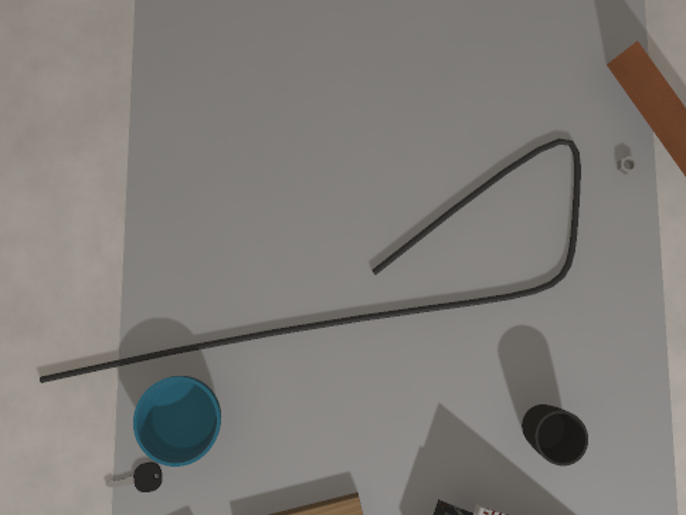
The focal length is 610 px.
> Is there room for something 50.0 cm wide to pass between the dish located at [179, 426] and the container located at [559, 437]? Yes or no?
no
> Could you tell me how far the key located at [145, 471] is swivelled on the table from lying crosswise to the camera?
approximately 8 degrees
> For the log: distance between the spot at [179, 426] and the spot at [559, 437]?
approximately 30.1 cm
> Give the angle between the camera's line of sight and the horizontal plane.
approximately 87 degrees
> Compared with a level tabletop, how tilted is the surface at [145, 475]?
approximately 0 degrees
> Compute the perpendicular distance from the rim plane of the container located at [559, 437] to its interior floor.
approximately 3.5 cm
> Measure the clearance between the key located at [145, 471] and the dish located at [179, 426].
approximately 1.4 cm
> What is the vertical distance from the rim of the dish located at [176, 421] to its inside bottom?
approximately 2.4 cm
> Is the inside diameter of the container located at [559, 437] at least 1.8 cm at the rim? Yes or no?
yes
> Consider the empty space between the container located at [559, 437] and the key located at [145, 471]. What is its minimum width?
approximately 28.6 cm
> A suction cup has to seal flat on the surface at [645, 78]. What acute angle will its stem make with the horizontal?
approximately 0 degrees
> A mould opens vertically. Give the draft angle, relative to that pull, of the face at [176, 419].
approximately 90 degrees
